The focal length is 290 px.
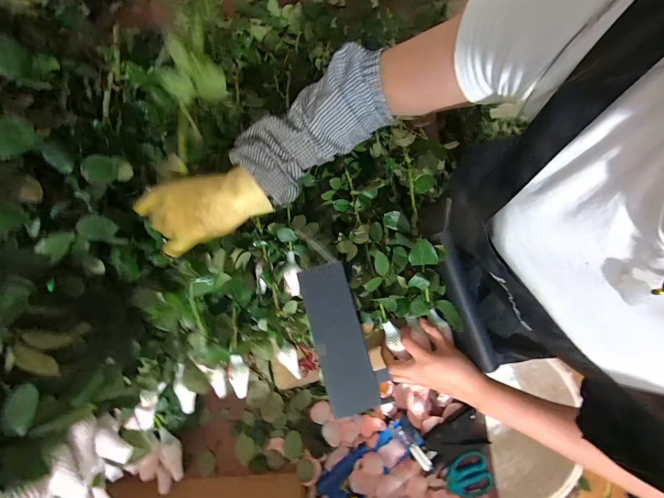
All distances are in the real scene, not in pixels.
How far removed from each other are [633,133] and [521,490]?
1.29 metres

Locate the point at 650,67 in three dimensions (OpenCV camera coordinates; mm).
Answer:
(169, -96, 156)

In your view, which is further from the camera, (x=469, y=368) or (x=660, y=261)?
(x=469, y=368)

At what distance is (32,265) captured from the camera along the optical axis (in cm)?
33.6

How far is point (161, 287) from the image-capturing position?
0.52 meters

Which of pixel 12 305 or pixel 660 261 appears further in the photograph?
pixel 12 305

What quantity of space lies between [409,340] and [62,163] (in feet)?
1.84

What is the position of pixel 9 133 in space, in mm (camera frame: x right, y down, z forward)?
(-351, -126, 320)

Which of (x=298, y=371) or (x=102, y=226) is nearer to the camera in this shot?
(x=102, y=226)

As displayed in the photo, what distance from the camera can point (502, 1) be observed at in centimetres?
22.0

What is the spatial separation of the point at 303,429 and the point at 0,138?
0.61m

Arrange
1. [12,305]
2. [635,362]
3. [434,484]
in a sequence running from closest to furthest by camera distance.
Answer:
[635,362] < [12,305] < [434,484]

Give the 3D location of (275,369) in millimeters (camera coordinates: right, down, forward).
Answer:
(-111, 235, 575)

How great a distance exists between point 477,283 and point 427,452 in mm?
332

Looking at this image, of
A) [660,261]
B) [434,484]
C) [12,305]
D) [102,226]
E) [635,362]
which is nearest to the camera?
[660,261]

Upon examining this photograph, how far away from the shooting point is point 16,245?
12.95 inches

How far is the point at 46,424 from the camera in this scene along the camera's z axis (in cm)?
28.2

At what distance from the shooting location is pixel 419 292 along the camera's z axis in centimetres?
49.7

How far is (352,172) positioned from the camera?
56.9cm

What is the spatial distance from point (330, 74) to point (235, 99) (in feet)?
1.23

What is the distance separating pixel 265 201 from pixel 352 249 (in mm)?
185

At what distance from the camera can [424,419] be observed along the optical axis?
1.853ft

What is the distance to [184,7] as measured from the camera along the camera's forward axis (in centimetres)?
79.4
